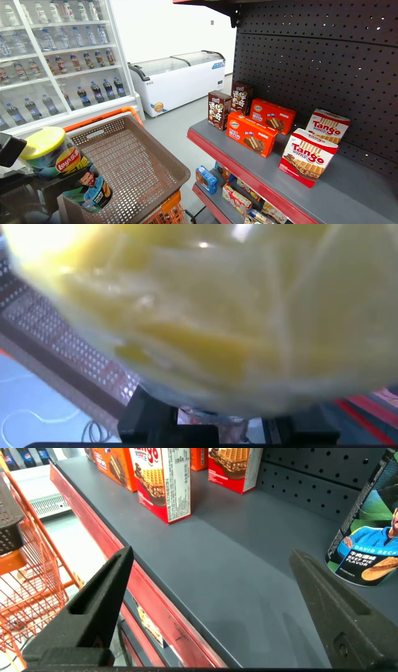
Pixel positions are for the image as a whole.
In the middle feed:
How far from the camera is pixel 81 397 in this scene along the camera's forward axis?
0.313 metres

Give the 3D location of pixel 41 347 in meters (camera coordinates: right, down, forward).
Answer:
(-0.305, 0.016, 0.389)

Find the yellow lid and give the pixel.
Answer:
(205, 311)

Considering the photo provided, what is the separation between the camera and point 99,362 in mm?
389

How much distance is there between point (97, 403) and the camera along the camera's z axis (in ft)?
1.047

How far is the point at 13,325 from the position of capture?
15.88 inches

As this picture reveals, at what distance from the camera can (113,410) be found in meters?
0.321

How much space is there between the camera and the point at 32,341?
1.285 feet

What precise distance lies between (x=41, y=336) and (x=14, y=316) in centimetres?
7.6

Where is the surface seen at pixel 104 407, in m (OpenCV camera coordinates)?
(-0.147, 0.107, 0.314)

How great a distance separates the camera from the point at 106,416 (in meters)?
0.302

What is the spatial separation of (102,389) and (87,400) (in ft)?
0.159

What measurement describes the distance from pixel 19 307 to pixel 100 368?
231 millimetres

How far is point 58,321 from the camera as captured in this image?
1.383 feet

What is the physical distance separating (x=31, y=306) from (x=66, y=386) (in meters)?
0.233
